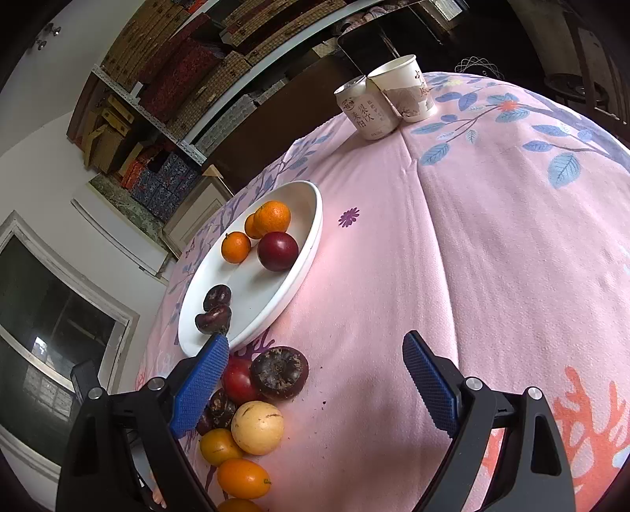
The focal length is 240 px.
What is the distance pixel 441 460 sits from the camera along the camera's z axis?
7.9cm

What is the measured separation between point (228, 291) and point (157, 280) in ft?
4.58

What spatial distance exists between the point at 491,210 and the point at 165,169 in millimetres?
1599

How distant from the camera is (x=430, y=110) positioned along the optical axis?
24.5 cm

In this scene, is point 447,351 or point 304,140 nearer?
point 447,351

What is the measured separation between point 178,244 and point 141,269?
30.4 centimetres

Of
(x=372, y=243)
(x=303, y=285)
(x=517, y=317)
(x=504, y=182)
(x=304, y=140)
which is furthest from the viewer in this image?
(x=304, y=140)

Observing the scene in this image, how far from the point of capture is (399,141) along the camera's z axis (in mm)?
266

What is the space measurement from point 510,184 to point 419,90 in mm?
189

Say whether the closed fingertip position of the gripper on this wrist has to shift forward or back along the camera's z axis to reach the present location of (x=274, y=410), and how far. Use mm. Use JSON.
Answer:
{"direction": "forward", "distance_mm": 22}

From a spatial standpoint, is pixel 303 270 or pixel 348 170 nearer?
pixel 303 270

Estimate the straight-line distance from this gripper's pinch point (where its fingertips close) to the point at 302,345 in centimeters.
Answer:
6.7

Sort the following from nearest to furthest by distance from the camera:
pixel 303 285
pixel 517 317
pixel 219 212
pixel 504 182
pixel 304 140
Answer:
pixel 517 317 → pixel 504 182 → pixel 303 285 → pixel 304 140 → pixel 219 212

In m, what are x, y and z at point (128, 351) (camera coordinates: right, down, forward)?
(-1.034, 0.454, 0.979)

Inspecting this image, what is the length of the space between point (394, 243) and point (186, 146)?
1322 mm

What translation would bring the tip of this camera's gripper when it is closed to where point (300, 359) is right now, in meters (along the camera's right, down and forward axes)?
(-0.013, 0.029, 0.037)

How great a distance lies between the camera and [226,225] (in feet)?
1.73

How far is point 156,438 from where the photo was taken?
43 mm

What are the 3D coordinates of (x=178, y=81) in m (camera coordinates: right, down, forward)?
(-0.627, -0.847, 0.712)

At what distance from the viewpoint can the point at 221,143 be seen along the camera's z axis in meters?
1.06

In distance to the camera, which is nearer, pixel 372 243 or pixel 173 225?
pixel 372 243

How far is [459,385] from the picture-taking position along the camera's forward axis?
0.07 m

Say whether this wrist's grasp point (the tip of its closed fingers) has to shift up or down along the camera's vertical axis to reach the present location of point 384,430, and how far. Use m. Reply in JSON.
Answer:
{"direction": "down", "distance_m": 0.054}

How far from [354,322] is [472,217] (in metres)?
0.12

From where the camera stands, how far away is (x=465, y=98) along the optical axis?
21.0 cm

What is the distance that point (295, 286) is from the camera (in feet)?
0.65

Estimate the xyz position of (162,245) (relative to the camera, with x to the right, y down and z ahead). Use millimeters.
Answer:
(-1070, -163, 1439)
